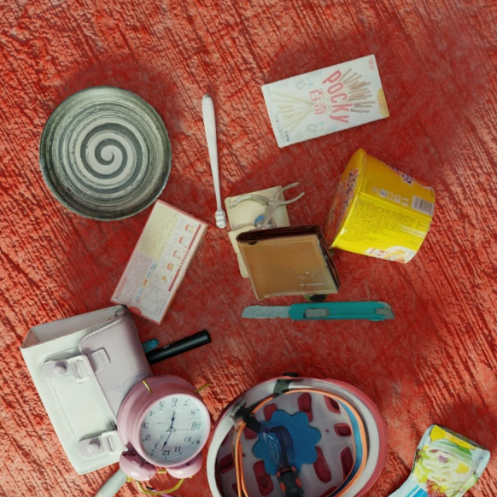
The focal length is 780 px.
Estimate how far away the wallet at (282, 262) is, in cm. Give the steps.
Edges: (243, 260), (332, 260)
Physical size ≈ 11.6 cm
Size in the image = 332 - 243 = 89 px
Depth = focal length · physical size / size in the image = 780 · 11.6 / 89 = 101.7 cm
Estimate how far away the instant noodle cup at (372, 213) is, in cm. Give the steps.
Edges: (364, 149), (331, 247)
Physical size ≈ 13.5 cm
Size in the image = √((364 - 331)² + (247 - 149)²) = 103 px
Depth = focal length · physical size / size in the image = 780 · 13.5 / 103 = 102.2 cm
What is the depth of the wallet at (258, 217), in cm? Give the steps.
Edges: (247, 193), (247, 277)
Physical size ≈ 11.6 cm
Size in the image = 277 - 193 = 84 px
Depth = focal length · physical size / size in the image = 780 · 11.6 / 84 = 107.7 cm
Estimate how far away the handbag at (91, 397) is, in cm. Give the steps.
Edges: (67, 317), (119, 460)
Physical size ≈ 20.4 cm
Size in the image = √((119 - 67)² + (460 - 317)²) = 152 px
Depth = focal length · physical size / size in the image = 780 · 20.4 / 152 = 104.7 cm
